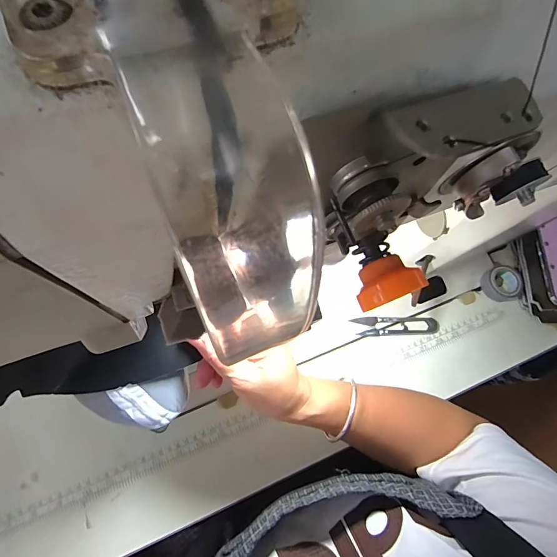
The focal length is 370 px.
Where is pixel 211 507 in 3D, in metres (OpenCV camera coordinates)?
(-0.075, 0.254, 0.409)

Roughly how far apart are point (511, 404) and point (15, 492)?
2.450 feet

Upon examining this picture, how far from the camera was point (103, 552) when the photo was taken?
373 mm

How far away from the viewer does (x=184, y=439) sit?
0.425 meters

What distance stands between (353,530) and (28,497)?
0.342 metres

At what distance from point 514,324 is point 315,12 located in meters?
0.543

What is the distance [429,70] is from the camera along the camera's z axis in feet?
0.281

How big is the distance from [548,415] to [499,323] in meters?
0.261

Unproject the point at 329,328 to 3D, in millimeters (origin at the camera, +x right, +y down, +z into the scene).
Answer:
(69, 67, 498)

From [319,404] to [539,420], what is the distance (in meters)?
0.532

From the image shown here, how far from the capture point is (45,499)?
0.391m

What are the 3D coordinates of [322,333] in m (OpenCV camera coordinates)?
(0.060, 0.074, 0.498)

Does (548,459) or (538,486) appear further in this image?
(548,459)

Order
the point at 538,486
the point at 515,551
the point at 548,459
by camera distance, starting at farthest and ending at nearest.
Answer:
the point at 548,459 > the point at 538,486 > the point at 515,551

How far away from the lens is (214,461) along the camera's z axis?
422 mm

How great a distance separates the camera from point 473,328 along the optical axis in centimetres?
50.1

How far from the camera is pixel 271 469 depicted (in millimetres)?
423

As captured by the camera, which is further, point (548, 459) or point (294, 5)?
point (548, 459)

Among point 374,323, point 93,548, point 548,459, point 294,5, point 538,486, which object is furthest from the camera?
point 548,459

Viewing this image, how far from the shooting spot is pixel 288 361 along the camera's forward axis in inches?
12.30

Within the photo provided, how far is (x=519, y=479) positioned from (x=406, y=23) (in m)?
0.347

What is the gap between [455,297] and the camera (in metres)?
0.516

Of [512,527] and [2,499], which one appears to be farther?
[2,499]
